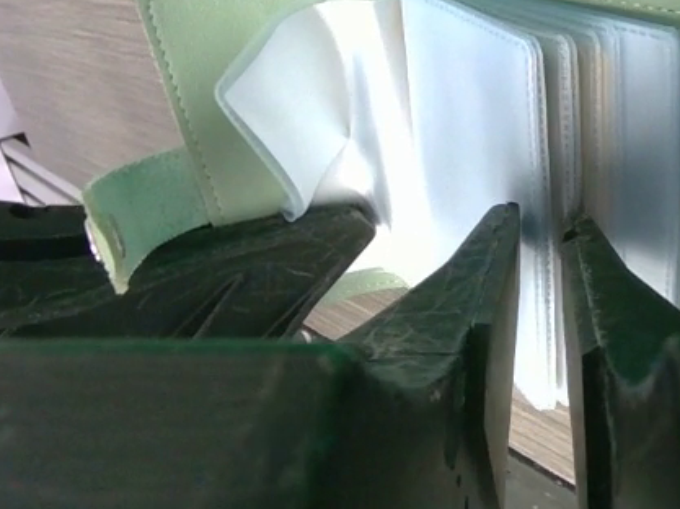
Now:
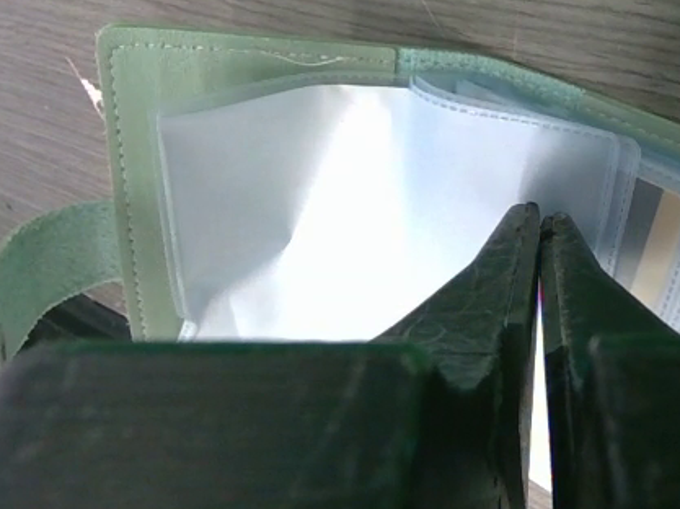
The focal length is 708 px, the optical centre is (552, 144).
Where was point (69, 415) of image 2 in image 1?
on the gripper
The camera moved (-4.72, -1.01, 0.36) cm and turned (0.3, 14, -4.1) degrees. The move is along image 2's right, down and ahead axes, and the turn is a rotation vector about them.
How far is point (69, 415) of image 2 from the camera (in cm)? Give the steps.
In image 1: it moves with the camera, so can't triangulate
Depth: about 3.2 cm
